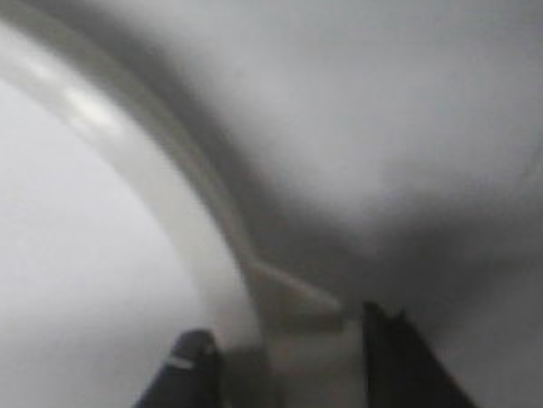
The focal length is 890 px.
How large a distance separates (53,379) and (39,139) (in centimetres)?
3.8

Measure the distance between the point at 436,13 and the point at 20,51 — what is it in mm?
56

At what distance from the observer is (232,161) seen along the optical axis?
130mm

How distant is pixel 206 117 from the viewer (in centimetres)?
12.8

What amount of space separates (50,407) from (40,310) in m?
0.016

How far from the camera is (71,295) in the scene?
0.138 meters

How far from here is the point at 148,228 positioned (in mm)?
134

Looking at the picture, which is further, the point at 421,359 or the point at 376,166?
the point at 376,166

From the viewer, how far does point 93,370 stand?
14.2 cm

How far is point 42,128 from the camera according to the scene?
130mm

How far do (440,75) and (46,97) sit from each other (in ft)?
0.177

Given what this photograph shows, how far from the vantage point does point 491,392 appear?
0.138 metres

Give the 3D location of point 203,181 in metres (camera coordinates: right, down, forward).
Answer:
(-0.009, -0.003, 0.116)

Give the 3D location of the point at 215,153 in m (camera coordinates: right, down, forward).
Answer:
(-0.008, -0.007, 0.130)

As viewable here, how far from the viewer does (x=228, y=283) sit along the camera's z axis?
0.109 m

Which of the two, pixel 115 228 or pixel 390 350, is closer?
pixel 390 350

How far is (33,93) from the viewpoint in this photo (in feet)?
0.349

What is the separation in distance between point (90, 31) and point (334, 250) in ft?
0.155

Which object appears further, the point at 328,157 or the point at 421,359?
the point at 328,157

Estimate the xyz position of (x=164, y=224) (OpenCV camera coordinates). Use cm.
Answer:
(-1.3, 0.2, 10.9)

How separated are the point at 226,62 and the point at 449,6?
0.032m
